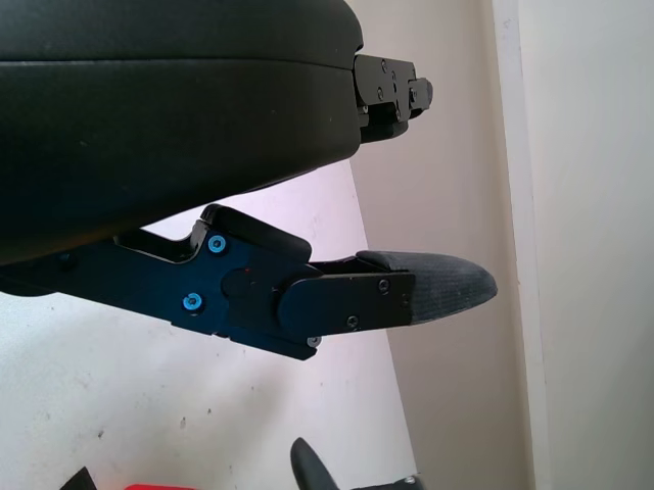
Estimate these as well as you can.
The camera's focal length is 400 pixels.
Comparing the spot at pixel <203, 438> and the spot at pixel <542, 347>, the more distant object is the spot at pixel <542, 347>.
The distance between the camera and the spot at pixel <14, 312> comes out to 16.6 centimetres.
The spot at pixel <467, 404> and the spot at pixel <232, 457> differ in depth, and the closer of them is the spot at pixel <232, 457>.
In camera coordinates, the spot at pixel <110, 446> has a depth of 19.5 centimetres.
